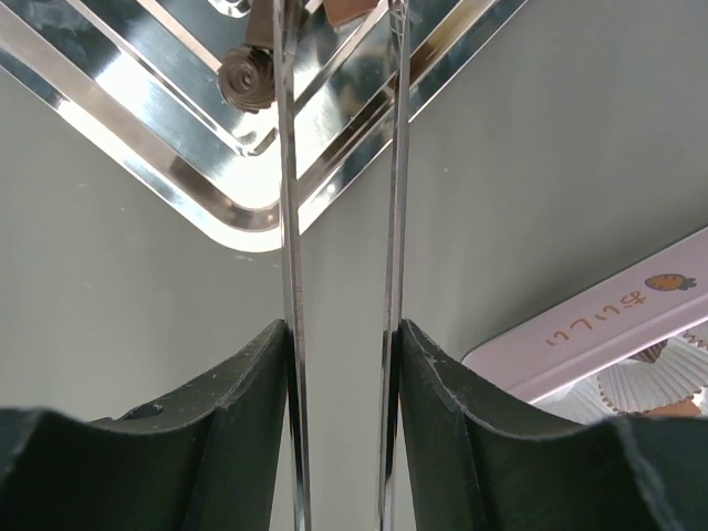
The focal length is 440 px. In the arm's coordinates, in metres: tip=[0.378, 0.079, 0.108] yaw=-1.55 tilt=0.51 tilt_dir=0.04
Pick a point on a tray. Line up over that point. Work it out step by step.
Tray: at (126, 69)
Spot straight below the gripper: (347, 246)
Gap right in the picture ~ -0.103 m
Gap up in the picture ~ 0.087 m
Picture right, in the arm's axes = (cos(yaw), sin(yaw)) = (cos(-1.55), sin(-1.55)) = (0.021, -1.000)
Picture up, in the arm's axes = (-sin(yaw), cos(yaw)) = (1.000, 0.021)
Move = gap right * picture right + gap up * picture up = -0.103 * (0.021, -1.000) + 0.087 * (1.000, 0.021) = (0.085, 0.105) m
Target = tip + move = (0.378, 0.079) + (0.085, 0.105) = (0.463, 0.184) m
Distance to move = sqrt(0.085**2 + 0.105**2) = 0.135 m
Lined up before moving (within 0.02 m)? 0.135 >= 0.02, so no
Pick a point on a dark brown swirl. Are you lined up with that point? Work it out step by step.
Dark brown swirl: at (247, 80)
Spot straight below the gripper: (347, 246)
Gap right in the picture ~ -0.043 m
Gap up in the picture ~ 0.082 m
Picture right, in the arm's axes = (cos(yaw), sin(yaw)) = (cos(-1.55), sin(-1.55)) = (0.021, -1.000)
Picture up, in the arm's axes = (-sin(yaw), cos(yaw)) = (1.000, 0.021)
Move = gap right * picture right + gap up * picture up = -0.043 * (0.021, -1.000) + 0.082 * (1.000, 0.021) = (0.081, 0.045) m
Target = tip + move = (0.378, 0.079) + (0.081, 0.045) = (0.459, 0.124) m
Distance to move = sqrt(0.081**2 + 0.045**2) = 0.093 m
Lined up (within 0.02 m)? 0.093 >= 0.02, so no
